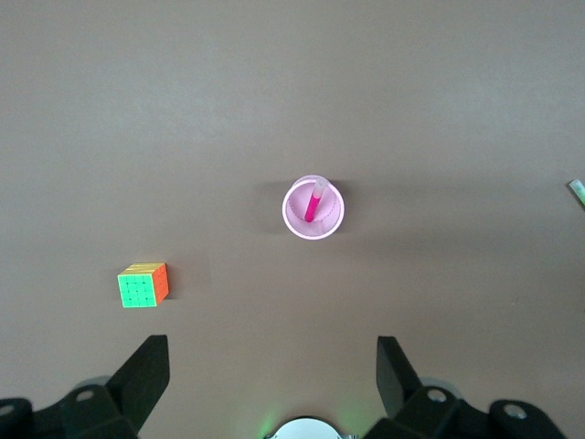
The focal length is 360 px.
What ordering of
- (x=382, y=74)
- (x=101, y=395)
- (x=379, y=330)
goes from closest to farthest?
(x=101, y=395) < (x=382, y=74) < (x=379, y=330)

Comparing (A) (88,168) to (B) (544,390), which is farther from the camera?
(B) (544,390)

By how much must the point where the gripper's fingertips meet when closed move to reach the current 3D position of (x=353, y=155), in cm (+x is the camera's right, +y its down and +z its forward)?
(10.8, -17.6, 42.9)

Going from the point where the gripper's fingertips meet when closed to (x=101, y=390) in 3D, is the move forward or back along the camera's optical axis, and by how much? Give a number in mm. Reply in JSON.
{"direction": "back", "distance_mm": 57}

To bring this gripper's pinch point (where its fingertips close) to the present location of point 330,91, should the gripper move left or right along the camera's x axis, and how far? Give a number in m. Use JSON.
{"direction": "right", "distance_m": 0.067}

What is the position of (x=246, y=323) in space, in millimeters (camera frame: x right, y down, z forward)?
(-92, 189, 670)

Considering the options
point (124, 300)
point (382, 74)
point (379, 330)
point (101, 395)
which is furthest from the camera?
point (379, 330)

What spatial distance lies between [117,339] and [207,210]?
1.054 feet

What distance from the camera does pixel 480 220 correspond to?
0.613m

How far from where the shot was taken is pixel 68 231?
0.637 meters

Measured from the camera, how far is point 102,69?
0.571 meters

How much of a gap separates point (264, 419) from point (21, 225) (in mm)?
592

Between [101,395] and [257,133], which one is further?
[257,133]

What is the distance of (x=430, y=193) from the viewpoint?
0.604 m

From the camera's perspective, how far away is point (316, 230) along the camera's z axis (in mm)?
559

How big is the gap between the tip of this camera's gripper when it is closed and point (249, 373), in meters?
0.584

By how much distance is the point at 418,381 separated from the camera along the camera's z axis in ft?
0.378

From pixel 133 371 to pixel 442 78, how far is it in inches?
23.56

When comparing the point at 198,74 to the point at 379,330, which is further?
the point at 379,330

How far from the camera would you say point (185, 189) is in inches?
24.19

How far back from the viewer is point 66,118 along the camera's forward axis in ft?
1.938

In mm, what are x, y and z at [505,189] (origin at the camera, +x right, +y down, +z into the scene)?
(358, -57, 600)

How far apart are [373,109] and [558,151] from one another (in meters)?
0.318

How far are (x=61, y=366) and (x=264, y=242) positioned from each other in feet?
1.599

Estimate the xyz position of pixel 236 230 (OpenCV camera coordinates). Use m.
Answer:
(-0.104, 0.012, 0.629)

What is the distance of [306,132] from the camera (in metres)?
0.587

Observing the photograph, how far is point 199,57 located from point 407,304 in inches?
21.86
